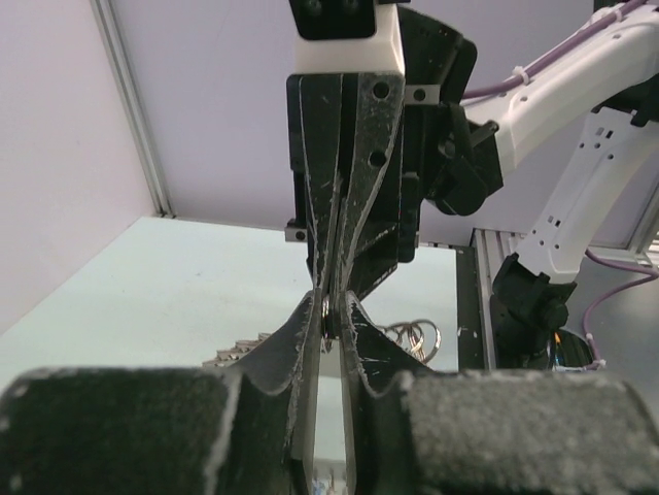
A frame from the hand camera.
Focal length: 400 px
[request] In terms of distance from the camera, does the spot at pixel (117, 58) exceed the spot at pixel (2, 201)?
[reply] yes
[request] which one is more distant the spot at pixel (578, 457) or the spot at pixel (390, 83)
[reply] the spot at pixel (390, 83)
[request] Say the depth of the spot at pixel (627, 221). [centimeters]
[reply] 76.6 centimeters
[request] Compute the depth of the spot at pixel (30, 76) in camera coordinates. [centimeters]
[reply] 64.2 centimeters
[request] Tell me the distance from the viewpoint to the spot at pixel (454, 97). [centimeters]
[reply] 29.5 centimeters
